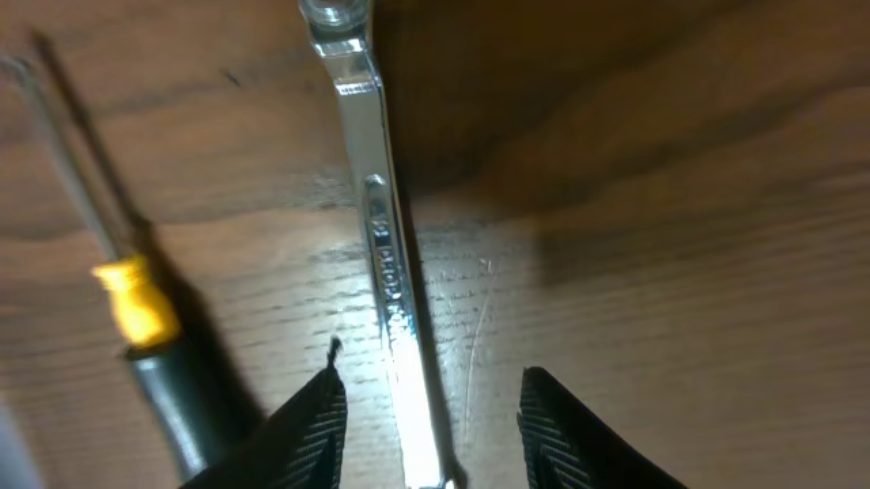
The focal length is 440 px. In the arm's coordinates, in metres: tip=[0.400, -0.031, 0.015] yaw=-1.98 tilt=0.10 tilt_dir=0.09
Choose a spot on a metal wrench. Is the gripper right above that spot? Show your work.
Metal wrench: pixel (363, 127)
Where the gripper would land: (436, 332)
Error right in the picture ≈ -0.016 m
Error up in the picture ≈ 0.055 m
Picture right, in the arm's axes = (cos(yaw), sin(yaw)) = (cos(-1.98), sin(-1.98)) = (-0.398, -0.917)
Picture up, in the arm's axes = (-sin(yaw), cos(yaw)) = (0.917, -0.398)
Move = error right × picture right + error up × picture up = -0.016 × (-0.398, -0.917) + 0.055 × (0.917, -0.398) = (0.057, -0.007) m
New position = tip + move = (0.400, -0.031) + (0.057, -0.007) = (0.457, -0.038) m
Length of the move = √(0.057² + (-0.007)²) = 0.057 m
Lined up (within 0.02 m)? 0.057 ≥ 0.02, so no
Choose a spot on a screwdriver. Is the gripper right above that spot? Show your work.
Screwdriver: pixel (180, 386)
Where the gripper would land: (436, 332)
Error right in the picture ≈ -0.068 m
Error up in the picture ≈ -0.012 m
Picture right, in the arm's axes = (cos(yaw), sin(yaw)) = (cos(-1.98), sin(-1.98)) = (-0.398, -0.917)
Picture up, in the arm's axes = (-sin(yaw), cos(yaw)) = (0.917, -0.398)
Move = error right × picture right + error up × picture up = -0.068 × (-0.398, -0.917) + (-0.012) × (0.917, -0.398) = (0.016, 0.067) m
New position = tip + move = (0.400, -0.031) + (0.016, 0.067) = (0.416, 0.036) m
Length of the move = √(0.016² + 0.067²) = 0.069 m
Lined up (within 0.02 m)? 0.069 ≥ 0.02, so no
